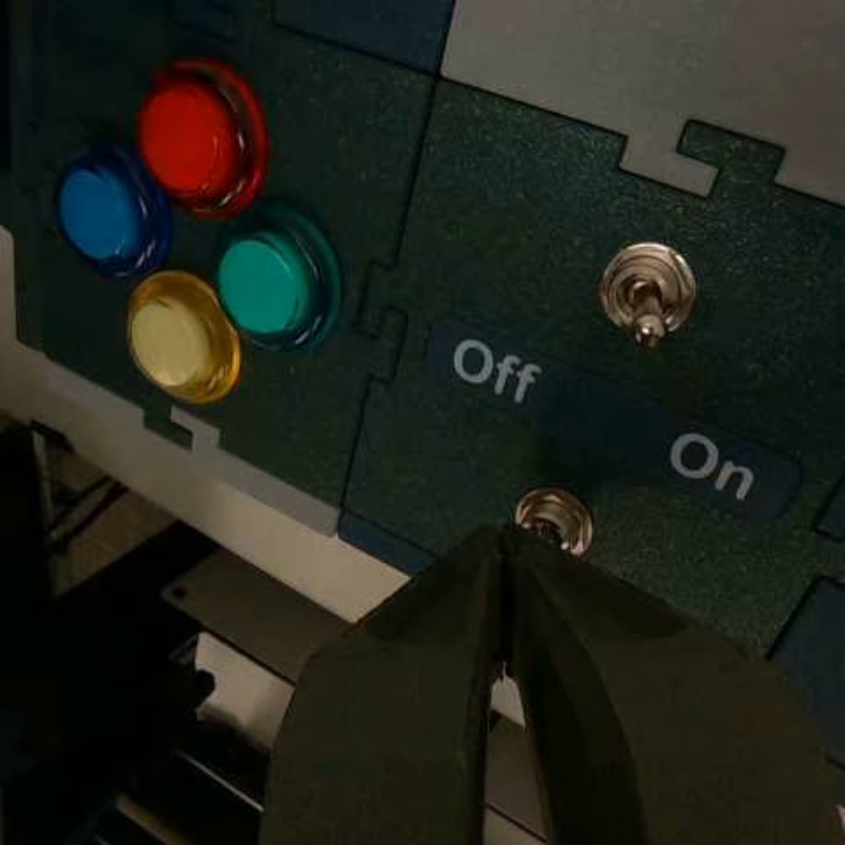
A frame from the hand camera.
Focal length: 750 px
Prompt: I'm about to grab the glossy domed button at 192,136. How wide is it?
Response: 2.9 cm or so.

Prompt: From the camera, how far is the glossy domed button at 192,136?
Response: Its depth is about 15.4 cm.

